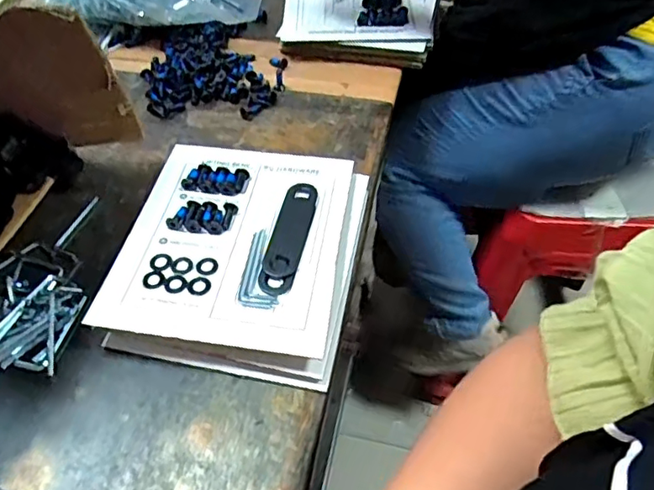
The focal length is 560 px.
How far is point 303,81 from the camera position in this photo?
28.28 inches

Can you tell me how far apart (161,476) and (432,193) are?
1.999 ft

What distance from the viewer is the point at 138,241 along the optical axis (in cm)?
51.4

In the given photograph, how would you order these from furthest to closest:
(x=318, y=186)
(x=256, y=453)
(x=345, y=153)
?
1. (x=345, y=153)
2. (x=318, y=186)
3. (x=256, y=453)

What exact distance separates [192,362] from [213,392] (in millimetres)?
32

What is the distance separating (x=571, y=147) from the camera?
30.01 inches

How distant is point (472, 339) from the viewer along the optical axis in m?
0.968

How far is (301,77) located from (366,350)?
56.0 cm

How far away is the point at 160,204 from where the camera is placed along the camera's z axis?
54.5cm

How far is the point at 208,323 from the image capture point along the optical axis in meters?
0.440

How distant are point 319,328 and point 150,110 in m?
0.389

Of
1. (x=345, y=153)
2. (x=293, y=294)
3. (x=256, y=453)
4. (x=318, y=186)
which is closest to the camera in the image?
(x=256, y=453)

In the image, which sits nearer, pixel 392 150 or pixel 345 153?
pixel 345 153

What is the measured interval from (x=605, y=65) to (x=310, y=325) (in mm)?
519

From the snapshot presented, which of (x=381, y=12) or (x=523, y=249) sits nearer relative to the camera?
(x=381, y=12)

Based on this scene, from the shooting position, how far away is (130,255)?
502mm

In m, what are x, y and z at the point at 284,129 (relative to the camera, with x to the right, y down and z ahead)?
(-0.050, -0.134, 0.647)

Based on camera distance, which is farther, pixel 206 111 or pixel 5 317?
pixel 206 111

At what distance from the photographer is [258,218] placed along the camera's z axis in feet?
1.690

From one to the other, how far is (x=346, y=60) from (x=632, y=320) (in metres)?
0.576

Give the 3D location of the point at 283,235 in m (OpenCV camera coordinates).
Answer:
(-0.039, -0.008, 0.502)

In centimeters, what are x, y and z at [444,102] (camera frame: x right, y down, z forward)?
(16.6, -20.3, 81.1)

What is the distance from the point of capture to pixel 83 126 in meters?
0.571
